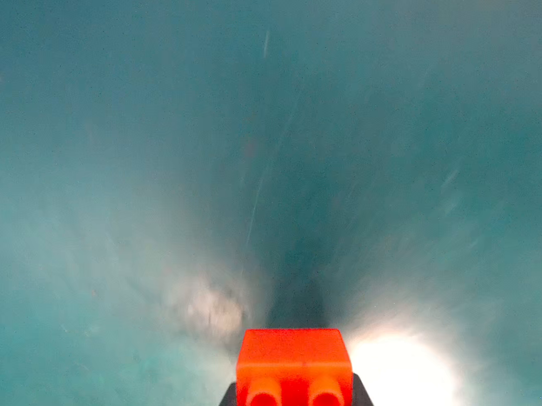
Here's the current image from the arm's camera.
Depth-wise, of point (111, 106) and the small red brick at pixel (293, 385), the nearer is the small red brick at pixel (293, 385).
The Euclidean distance from the small red brick at pixel (293, 385) to point (278, 187) measures 6.4cm.
The distance between the camera and point (278, 187) comes out to 11.1cm.
Measured from the camera, the farther of point (432, 132) and point (250, 397) is point (432, 132).
From the viewpoint of this photo, point (219, 77) is 11.0cm away.
